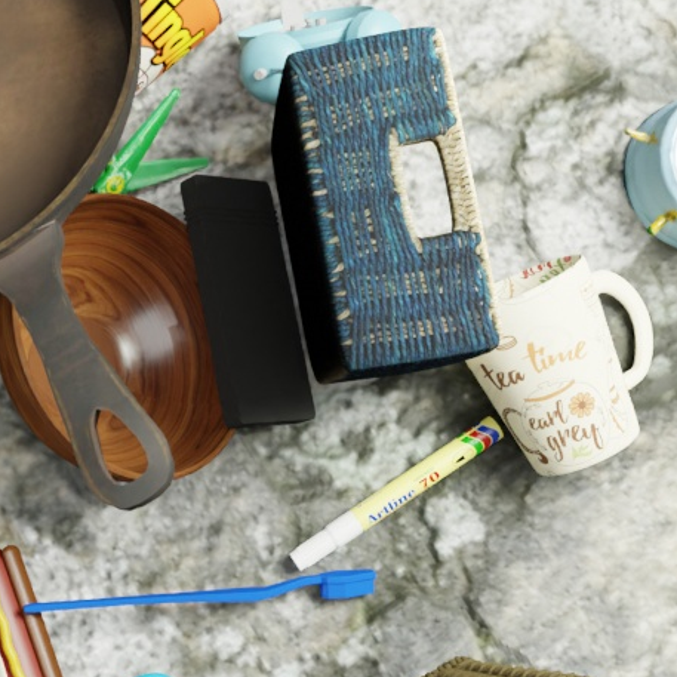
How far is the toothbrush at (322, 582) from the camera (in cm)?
70.5
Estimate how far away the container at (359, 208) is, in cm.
65.9
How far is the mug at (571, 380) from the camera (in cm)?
73.0
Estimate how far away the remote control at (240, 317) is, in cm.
71.4
